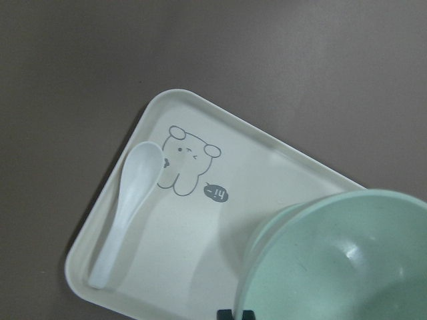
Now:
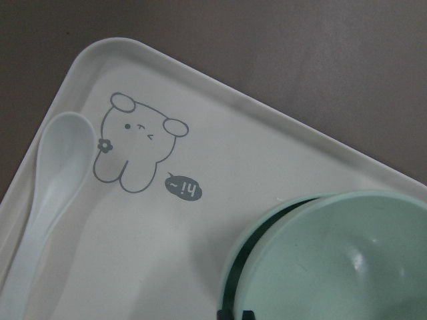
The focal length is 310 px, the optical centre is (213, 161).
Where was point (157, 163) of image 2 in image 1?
[198, 175]
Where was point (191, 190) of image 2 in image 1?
[221, 195]
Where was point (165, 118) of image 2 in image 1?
[205, 144]
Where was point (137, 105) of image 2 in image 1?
[187, 135]
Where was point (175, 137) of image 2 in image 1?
[212, 157]
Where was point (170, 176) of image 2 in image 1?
[207, 184]
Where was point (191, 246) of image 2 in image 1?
[219, 233]
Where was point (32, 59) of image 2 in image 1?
[114, 100]
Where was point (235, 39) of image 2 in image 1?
[254, 89]
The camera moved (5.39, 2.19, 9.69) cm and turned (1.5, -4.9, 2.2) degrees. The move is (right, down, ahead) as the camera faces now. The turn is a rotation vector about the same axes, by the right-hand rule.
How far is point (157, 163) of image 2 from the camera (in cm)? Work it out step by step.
Match in image 1: (198, 175)
Lens distortion: small
Without the rotation = (198, 175) rotated by (-1.5, 4.9, -2.2) degrees = (225, 183)
Parallax in x = 225 - 157 = 68 px
Pixels from centre = 225 - 213 = 12 px
Depth = (focal length * move right - pixels from centre * move ahead) / parallax = (310 * 5.39 - 12 * 9.69) / 68 = (1670.9 - 116.28) / 68 = 1554.62 / 68 = 22.9 cm
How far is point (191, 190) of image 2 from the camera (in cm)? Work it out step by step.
Match in image 1: (221, 195)
Lens distortion: small
Without the rotation = (221, 195) rotated by (-1.5, 4.9, -2.2) degrees = (249, 203)
Parallax in x = 249 - 191 = 58 px
Pixels from centre = 249 - 213 = 36 px
Depth = (focal length * move right - pixels from centre * move ahead) / parallax = (310 * 5.39 - 36 * 9.69) / 58 = (1670.9 - 348.84) / 58 = 1322.06 / 58 = 22.8 cm
